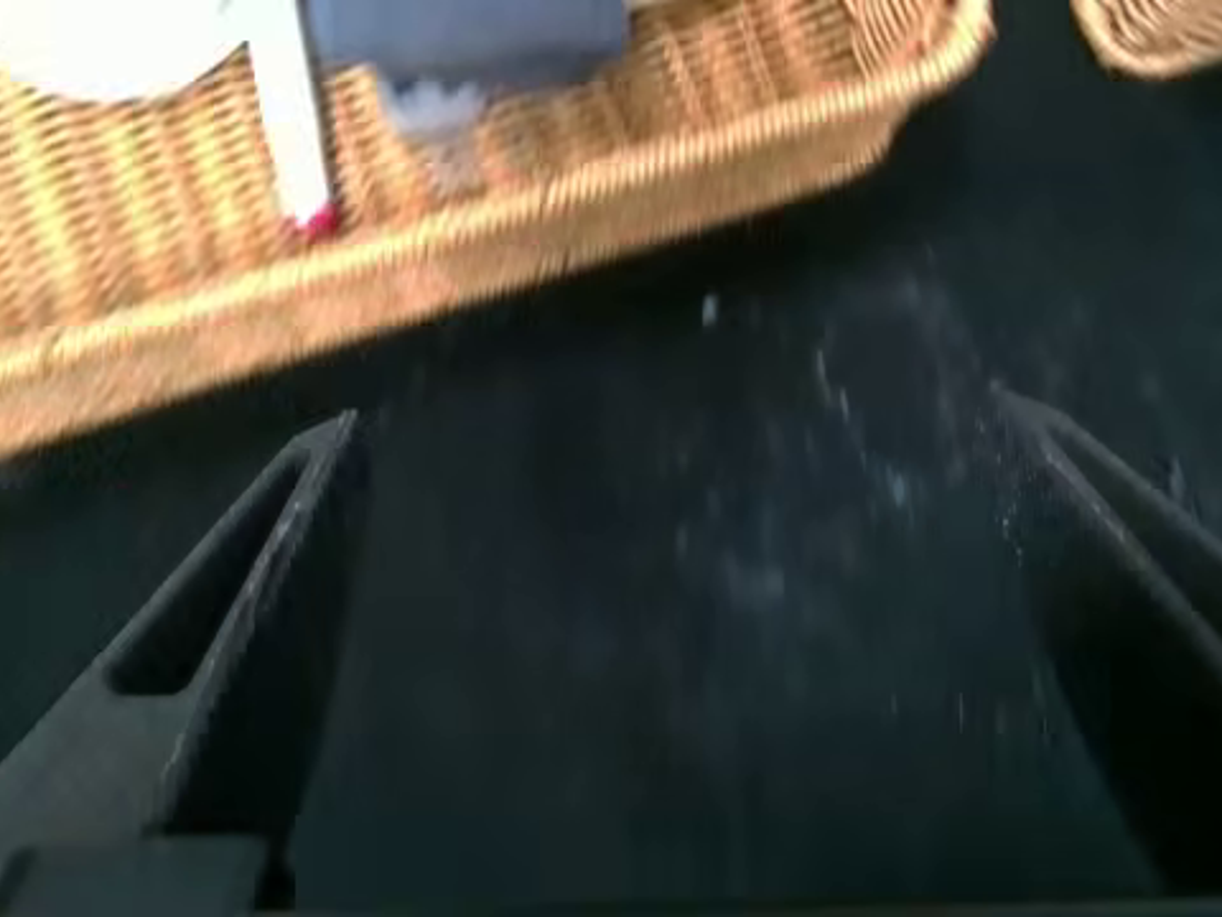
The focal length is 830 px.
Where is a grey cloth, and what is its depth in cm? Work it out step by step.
Location: (495, 42)
Edge pixels: (311, 44), (627, 44)
Size in pixels = 627 - 311 = 316 px
Physical size ≈ 8.9 cm
Depth = focal length · physical size / size in pixels = 830 · 8.9 / 316 = 23.4 cm
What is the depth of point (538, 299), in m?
0.284
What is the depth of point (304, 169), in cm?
25.8
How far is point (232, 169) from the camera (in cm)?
27.1
